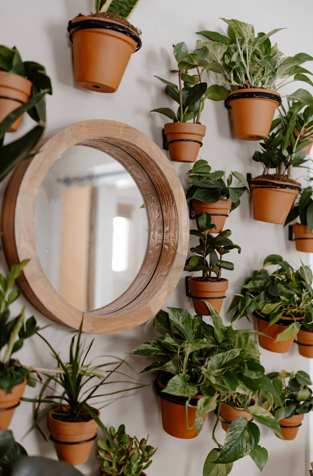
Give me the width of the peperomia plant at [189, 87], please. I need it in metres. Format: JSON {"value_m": 0.175}
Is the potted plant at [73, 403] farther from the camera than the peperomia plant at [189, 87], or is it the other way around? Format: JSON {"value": "peperomia plant"}
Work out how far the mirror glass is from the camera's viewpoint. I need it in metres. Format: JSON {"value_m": 1.246}
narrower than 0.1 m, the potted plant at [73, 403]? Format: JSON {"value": false}
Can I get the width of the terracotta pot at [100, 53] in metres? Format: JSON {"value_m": 0.145}
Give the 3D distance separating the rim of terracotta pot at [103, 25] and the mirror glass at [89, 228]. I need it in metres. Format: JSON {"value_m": 0.407}
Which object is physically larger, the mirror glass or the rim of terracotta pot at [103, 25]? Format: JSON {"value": "mirror glass"}
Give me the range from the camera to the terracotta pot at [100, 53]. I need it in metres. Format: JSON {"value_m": 1.135}
